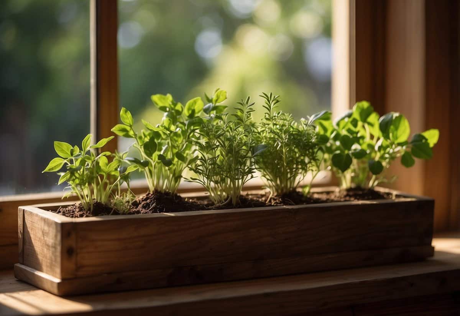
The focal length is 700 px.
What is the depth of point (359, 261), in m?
0.997
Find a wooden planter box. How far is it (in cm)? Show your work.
Pixel: (217, 242)
Edge pixels: (20, 255), (429, 230)
Size in pixels = √((429 − 20)² + (255 − 230)²) = 410 px
Actual size ≈ 54.1 cm
Depth = focal length × actual size / size in pixels = 700 × 54.1 / 410 = 92.4 cm
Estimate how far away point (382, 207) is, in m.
1.008
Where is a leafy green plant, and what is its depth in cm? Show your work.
Pixel: (370, 145)
Edge pixels: (324, 147), (437, 141)
Size in pixels = √((437 − 324)² + (147 − 141)²) = 113 px
Actual size ≈ 17.5 cm
Depth = focal length × actual size / size in pixels = 700 × 17.5 / 113 = 108.4 cm
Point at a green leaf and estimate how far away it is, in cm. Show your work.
Pixel: (399, 129)
Edge pixels: (398, 142), (400, 114)
Size in pixels = √((400 − 398)² + (142 − 114)²) = 28 px
Actual size ≈ 4.3 cm
Depth = focal length × actual size / size in pixels = 700 × 4.3 / 28 = 107.5 cm
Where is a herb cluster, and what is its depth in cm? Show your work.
Pixel: (239, 149)
Edge pixels: (46, 169), (437, 136)
Size in pixels = √((437 − 46)² + (169 − 136)²) = 392 px
Actual size ≈ 56.0 cm
Depth = focal length × actual size / size in pixels = 700 × 56.0 / 392 = 100.0 cm
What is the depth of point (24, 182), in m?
1.063
